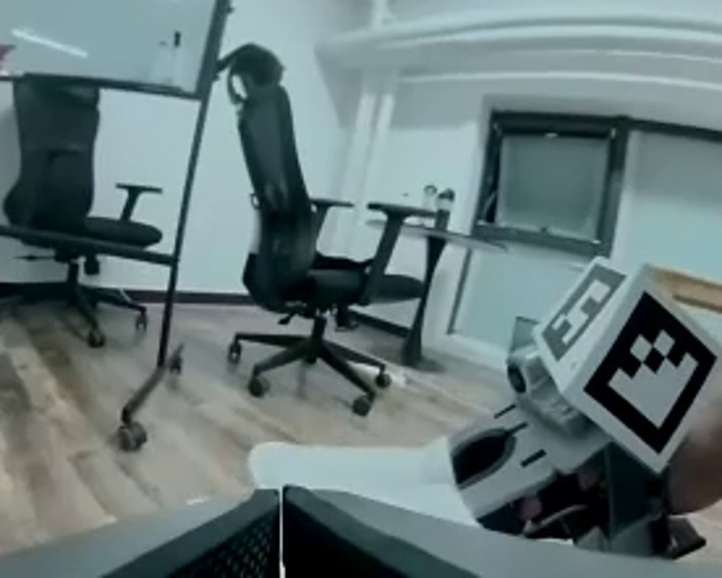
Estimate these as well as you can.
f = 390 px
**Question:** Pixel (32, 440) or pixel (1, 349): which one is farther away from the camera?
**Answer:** pixel (1, 349)

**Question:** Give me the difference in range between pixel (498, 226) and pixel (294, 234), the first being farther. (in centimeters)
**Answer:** 163

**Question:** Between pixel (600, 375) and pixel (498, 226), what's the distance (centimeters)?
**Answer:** 281

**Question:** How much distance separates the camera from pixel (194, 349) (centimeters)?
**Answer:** 143

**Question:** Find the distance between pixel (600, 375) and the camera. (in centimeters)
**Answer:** 17

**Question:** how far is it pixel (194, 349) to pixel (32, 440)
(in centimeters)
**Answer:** 85

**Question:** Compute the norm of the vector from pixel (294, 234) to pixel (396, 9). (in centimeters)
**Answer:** 257

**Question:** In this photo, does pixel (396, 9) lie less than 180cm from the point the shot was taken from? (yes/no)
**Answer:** No

